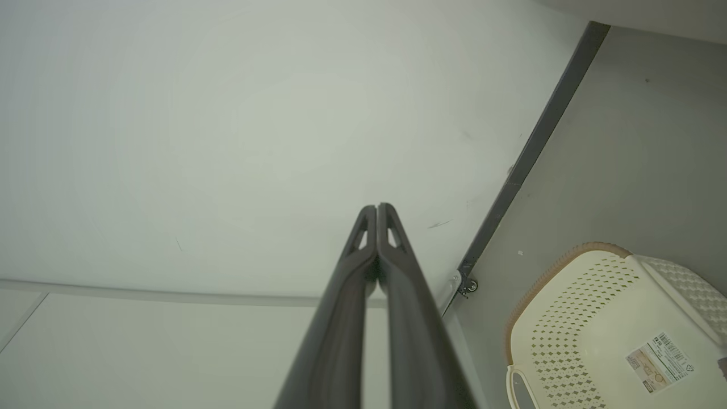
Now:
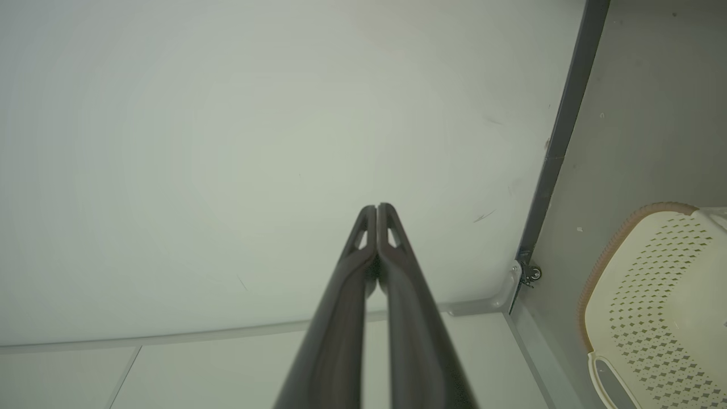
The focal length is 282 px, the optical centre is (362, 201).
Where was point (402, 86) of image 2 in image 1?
[394, 80]
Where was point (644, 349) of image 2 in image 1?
[555, 369]
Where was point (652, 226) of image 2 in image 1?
[588, 262]
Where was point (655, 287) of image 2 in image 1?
[576, 316]
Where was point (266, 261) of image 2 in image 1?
[212, 227]
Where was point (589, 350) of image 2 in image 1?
[509, 363]
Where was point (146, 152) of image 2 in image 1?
[99, 79]
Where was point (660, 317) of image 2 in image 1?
[574, 343]
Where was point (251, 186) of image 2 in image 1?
[213, 144]
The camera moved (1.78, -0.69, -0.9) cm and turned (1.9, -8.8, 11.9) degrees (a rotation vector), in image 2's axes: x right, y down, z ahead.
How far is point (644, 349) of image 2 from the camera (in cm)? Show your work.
Same point in image 1: (555, 369)
Lens distortion: too large to triangulate
Depth by eye ≈ 40.3 cm
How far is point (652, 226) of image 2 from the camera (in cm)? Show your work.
Same point in image 1: (588, 262)
Lens distortion: too large to triangulate
Depth by eye ≈ 32.4 cm
